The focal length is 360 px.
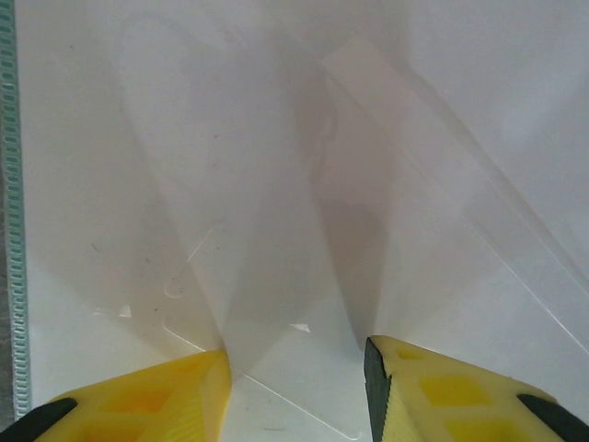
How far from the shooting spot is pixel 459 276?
96 mm

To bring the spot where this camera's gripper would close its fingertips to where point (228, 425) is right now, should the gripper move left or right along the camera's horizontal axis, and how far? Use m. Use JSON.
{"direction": "left", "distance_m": 0.019}

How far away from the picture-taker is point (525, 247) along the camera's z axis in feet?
0.310

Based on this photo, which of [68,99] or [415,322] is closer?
[68,99]

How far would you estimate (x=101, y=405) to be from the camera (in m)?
0.064

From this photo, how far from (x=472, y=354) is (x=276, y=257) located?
0.210 ft

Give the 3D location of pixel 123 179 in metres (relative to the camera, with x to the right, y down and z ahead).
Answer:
(-0.038, -0.010, 0.083)

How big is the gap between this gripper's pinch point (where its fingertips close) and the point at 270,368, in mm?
12

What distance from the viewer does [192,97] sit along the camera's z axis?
79 millimetres

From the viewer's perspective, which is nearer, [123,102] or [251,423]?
[123,102]

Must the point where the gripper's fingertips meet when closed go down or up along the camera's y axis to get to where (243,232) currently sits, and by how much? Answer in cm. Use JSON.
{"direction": "up", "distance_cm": 3.2}

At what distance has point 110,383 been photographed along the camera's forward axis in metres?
0.071

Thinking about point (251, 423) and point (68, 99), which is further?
point (251, 423)

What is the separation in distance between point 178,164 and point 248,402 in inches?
2.74

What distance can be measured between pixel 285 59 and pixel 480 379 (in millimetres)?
76

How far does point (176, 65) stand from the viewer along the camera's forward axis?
0.254 feet

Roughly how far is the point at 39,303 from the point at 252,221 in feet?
0.189

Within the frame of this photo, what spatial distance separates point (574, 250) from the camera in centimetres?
9.6

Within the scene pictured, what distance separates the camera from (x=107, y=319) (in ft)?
0.304

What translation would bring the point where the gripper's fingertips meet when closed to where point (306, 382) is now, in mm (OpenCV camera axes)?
(4, 11, 9)

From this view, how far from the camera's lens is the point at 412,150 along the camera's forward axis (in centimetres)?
8.7

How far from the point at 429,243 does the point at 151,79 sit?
3.03 inches

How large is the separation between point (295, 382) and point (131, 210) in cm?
6.5

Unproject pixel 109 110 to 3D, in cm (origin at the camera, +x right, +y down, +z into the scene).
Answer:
(-4.0, -2.4, 7.9)

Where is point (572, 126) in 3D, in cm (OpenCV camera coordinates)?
(6.8, -2.3, 8.7)
